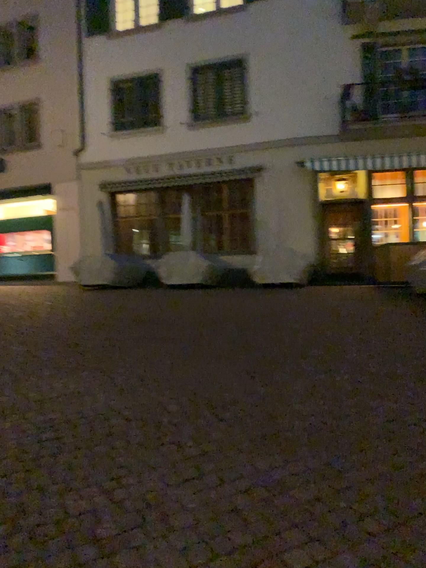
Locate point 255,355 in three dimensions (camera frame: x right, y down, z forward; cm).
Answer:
(43, 77, 473)

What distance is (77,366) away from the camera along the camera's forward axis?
15.0ft

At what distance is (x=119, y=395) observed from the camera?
3688 mm

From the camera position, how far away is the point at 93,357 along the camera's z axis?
4867 millimetres

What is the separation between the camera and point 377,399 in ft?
11.2

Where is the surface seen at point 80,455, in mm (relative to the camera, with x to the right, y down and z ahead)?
(-751, 1006, 2684)

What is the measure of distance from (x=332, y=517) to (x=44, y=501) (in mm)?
1329

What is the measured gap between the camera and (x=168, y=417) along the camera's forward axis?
10.5 ft

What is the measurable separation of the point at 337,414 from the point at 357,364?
128 centimetres

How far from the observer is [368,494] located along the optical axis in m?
2.19

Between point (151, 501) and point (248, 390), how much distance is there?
5.29ft

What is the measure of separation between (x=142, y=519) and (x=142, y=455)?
605 millimetres

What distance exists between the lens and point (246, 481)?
2350mm

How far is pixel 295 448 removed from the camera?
2.68 metres

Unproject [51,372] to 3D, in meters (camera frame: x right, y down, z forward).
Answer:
(-1.49, 0.88, 4.38)

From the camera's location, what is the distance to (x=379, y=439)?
2.75 m

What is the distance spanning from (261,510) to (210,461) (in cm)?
52
